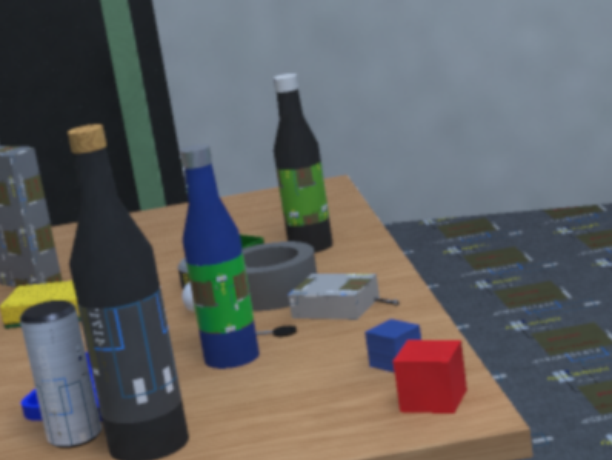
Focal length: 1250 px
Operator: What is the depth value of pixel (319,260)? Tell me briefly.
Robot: 1.61 m from the camera.
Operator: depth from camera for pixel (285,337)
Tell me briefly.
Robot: Approximately 1.36 m.
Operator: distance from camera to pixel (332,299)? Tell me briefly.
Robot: 1.39 m.
